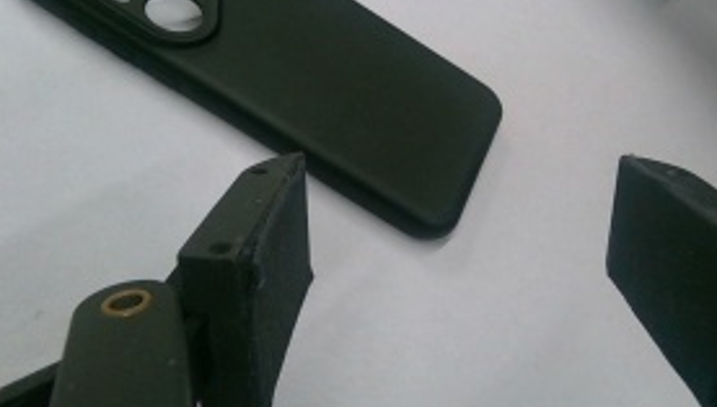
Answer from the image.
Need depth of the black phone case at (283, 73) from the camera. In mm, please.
190 mm
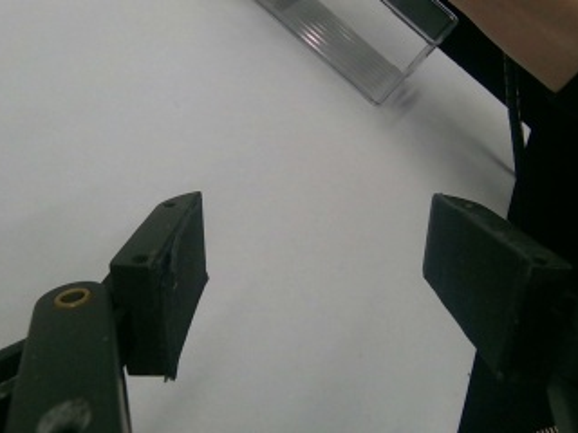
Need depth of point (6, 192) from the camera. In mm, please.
170 mm
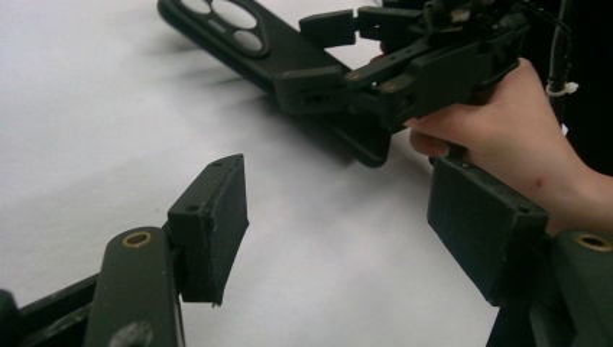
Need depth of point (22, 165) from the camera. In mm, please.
134 mm
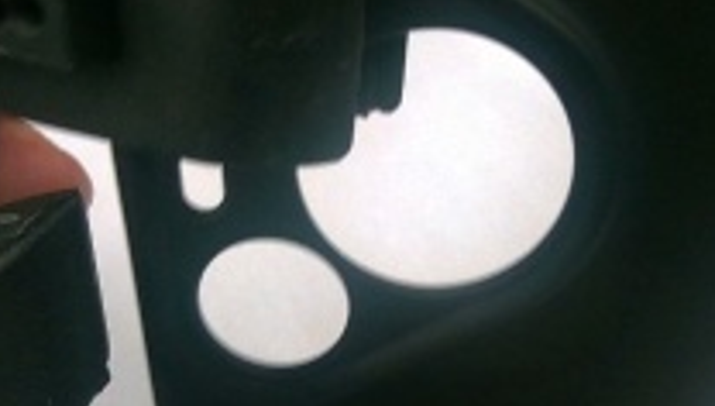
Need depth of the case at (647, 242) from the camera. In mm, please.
87 mm
